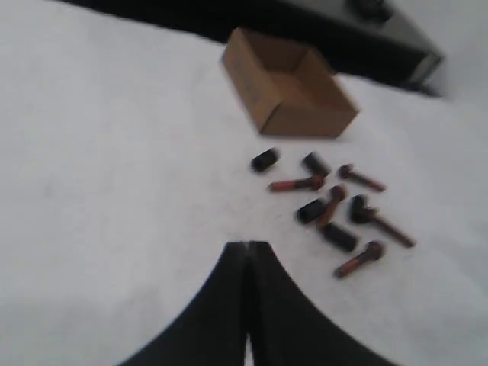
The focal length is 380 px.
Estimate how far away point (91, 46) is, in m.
0.431
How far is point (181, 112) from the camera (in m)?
0.425
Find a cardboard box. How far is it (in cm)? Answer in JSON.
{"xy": [288, 91], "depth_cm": 57.4}
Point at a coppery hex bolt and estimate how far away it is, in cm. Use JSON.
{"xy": [316, 182], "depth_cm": 43.0}
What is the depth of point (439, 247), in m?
0.470
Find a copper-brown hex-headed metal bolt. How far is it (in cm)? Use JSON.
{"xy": [346, 173], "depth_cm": 47.9}
